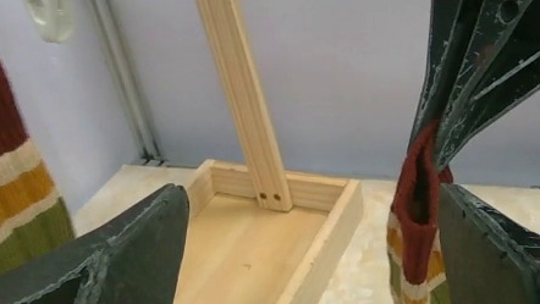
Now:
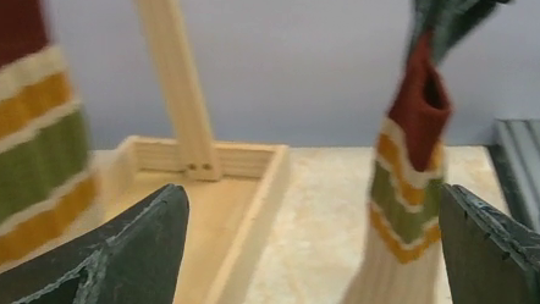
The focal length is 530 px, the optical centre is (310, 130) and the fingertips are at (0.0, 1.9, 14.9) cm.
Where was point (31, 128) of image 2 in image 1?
[5, 229]
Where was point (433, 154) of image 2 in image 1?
[426, 265]
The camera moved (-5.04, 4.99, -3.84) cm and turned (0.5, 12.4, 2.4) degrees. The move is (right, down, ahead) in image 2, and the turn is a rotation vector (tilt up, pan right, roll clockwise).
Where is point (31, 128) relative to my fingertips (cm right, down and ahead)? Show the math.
In image 1: (5, 229)
Lens distortion: small
Without the rotation = (5, 229) rotated by (-0.5, -12.4, -2.4) degrees = (-168, 269)
Shift in x = -168 − 31 = -199 px
Pixels from centre = -168 − 310 = -478 px
Depth = (focal length × move right − pixels from centre × move ahead) ÷ shift = (530 × (-5.04) − (-478) × (-3.84)) ÷ (-199) = (-2671.2 − 1835.52) ÷ (-199) = -4506.72 ÷ (-199) = 22.6 cm
Right of the camera ≈ -12.0 cm
Down from the camera ≈ -0.1 cm
From the fingertips = (right, down, depth) − fingertips = (-12.0, -0.1, 22.6) − (0.0, 1.9, 14.9) = (-12.0, -2.0, 7.7) cm
Would the fingertips close on that exact spot? no
